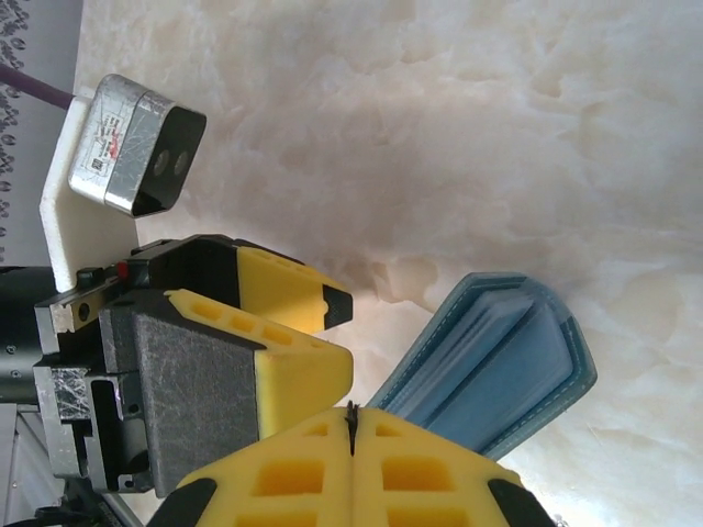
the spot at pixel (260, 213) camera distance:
29.8 centimeters.
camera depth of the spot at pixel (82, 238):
15.7 centimeters.
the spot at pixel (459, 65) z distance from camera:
21.0 centimeters.
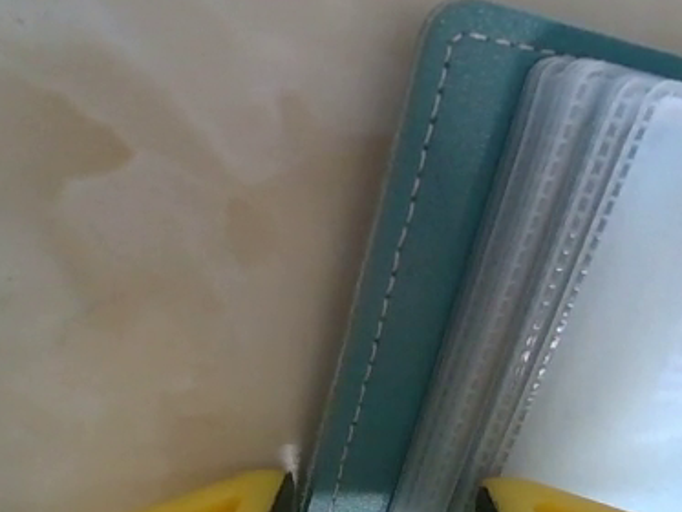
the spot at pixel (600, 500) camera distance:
10.1 centimeters.
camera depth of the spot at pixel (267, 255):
8.3 centimeters.
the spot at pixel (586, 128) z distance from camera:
7.9 centimeters.
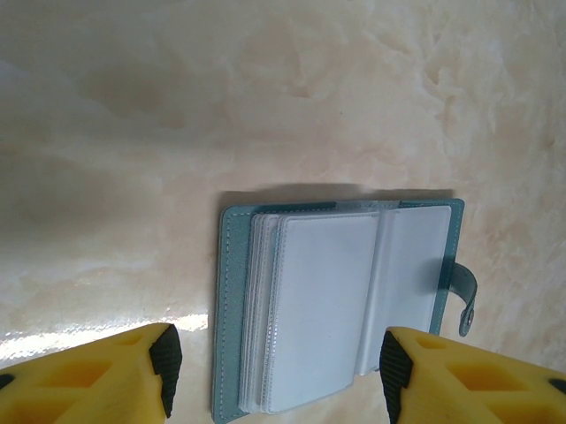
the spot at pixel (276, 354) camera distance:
15.5 centimeters.
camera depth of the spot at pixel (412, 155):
19.2 centimeters.
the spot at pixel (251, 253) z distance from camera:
14.3 centimeters.
